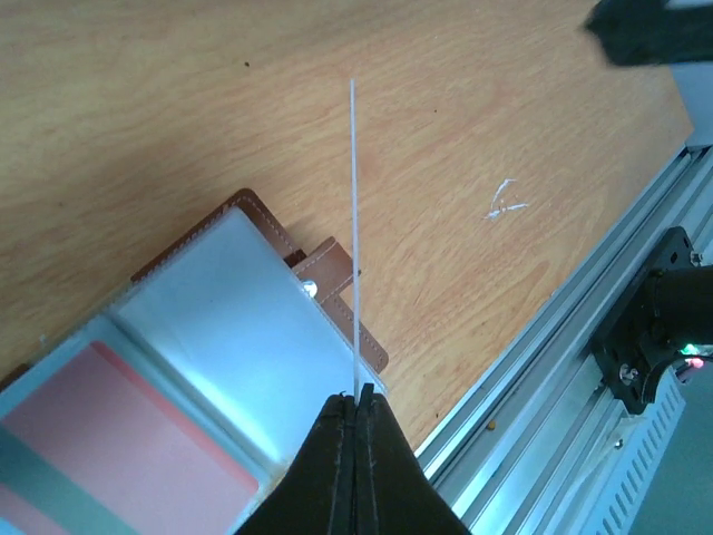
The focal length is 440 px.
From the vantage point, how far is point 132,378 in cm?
15.5

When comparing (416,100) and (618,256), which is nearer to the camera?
(416,100)

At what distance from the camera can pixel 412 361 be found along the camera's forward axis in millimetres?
235

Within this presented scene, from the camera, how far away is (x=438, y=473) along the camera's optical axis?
0.244 meters

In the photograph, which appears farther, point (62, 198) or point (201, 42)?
point (201, 42)

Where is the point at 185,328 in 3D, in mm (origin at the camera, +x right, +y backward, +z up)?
(-62, -162, -24)

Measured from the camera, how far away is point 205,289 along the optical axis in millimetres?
161

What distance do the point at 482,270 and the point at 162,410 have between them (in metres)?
0.198

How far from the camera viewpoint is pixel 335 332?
6.57 inches

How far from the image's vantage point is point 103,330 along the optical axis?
15.5 cm

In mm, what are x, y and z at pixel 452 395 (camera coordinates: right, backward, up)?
(57, -247, -74)

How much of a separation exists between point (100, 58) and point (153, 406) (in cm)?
14.0

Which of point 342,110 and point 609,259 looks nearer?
point 342,110

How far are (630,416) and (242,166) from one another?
0.330m

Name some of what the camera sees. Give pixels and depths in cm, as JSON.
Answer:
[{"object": "pink card", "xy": [121, 434], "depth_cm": 15.0}, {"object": "metal rail", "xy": [557, 323], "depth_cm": 31.2}]

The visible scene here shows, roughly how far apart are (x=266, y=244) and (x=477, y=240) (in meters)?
0.161

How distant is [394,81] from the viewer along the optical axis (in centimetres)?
26.1

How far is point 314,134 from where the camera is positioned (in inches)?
8.85
